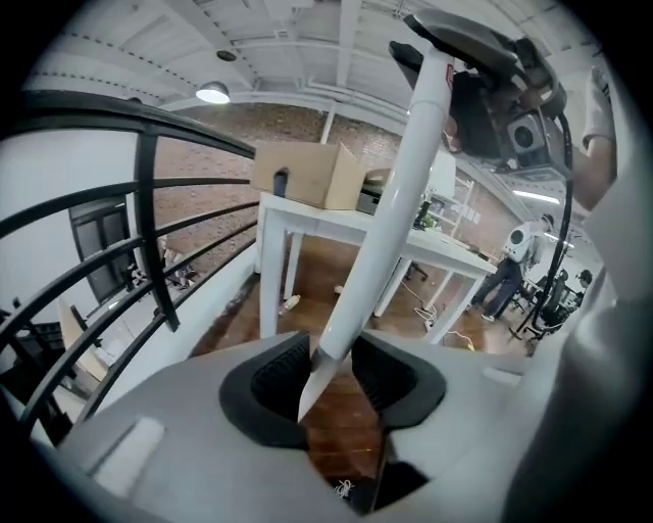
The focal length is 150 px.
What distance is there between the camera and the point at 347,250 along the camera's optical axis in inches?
95.49

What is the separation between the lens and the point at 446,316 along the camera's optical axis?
1.812ft

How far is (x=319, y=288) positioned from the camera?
1362 mm

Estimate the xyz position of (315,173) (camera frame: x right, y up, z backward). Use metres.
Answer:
(-0.023, 0.172, -0.295)

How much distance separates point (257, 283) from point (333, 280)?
0.723 metres

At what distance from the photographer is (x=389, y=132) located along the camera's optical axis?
2.577 meters

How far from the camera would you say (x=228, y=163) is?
110.78 inches

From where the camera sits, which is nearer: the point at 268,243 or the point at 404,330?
the point at 268,243

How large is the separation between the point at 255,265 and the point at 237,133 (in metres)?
3.340

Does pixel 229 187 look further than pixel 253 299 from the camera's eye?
Yes

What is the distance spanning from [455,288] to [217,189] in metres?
5.322

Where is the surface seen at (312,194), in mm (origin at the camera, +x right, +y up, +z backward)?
(-30, 130, -309)

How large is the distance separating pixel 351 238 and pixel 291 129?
135.65 inches

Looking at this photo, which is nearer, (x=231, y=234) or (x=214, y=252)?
(x=231, y=234)

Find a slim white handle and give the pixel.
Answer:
[393, 204]

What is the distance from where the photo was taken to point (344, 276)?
167.4cm

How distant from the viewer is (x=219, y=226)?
337.9 centimetres

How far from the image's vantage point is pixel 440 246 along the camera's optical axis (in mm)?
367
